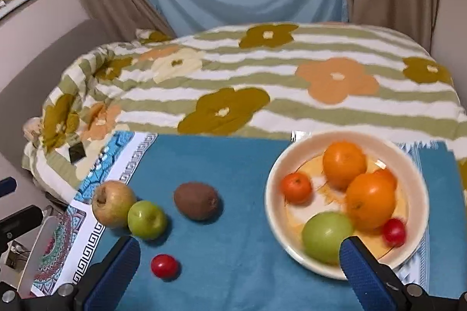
compared to the apple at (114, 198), the large orange at (344, 160) is more to the right in this shot.
To bring the bowl at (307, 147) to the horizontal middle of the image, push it to the left.
If the apple were picked up and set down at the tomato at (296, 187), it would have traveled across the image to the right.
